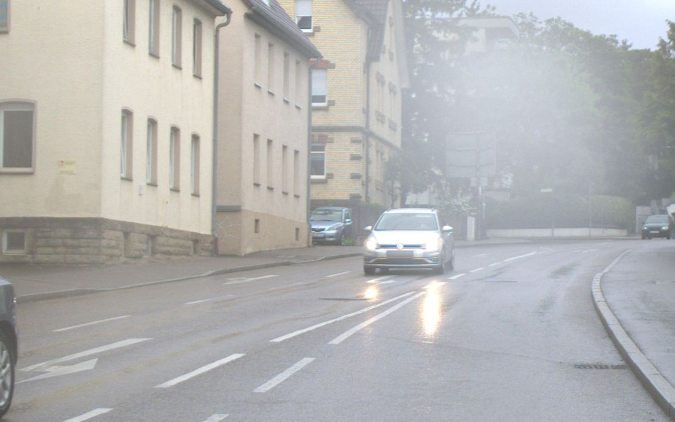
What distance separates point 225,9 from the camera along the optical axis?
47.9m

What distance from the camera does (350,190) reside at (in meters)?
74.4

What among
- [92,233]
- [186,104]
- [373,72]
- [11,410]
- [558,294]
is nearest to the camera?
[11,410]

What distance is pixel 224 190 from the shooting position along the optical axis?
4848cm

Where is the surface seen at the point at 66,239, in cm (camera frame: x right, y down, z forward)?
(-593, 61, 3916)

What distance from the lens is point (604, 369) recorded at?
55.2ft

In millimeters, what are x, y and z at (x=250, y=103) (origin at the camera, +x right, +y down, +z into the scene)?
(-2549, -3135, 52488)

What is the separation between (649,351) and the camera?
1753cm

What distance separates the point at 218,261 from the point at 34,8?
819cm

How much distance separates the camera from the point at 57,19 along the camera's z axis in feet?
129

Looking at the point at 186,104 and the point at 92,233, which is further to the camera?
the point at 186,104

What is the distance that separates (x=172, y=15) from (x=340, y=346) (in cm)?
2675

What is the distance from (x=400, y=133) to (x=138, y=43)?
40.3m

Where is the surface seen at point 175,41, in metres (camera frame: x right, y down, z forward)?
(-3.94, -4.11, 43.63)

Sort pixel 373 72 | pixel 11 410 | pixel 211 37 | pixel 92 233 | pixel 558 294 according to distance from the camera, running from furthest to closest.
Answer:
pixel 373 72
pixel 211 37
pixel 92 233
pixel 558 294
pixel 11 410

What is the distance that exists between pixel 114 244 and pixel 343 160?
36.0 m

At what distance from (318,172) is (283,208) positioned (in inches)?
217

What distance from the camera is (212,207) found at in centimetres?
4705

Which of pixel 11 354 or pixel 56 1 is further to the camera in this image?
pixel 56 1

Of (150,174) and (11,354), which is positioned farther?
(150,174)

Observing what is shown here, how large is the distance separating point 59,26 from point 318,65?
22350 millimetres

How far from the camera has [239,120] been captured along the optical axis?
52446mm

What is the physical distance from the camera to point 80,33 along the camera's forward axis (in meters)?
39.4
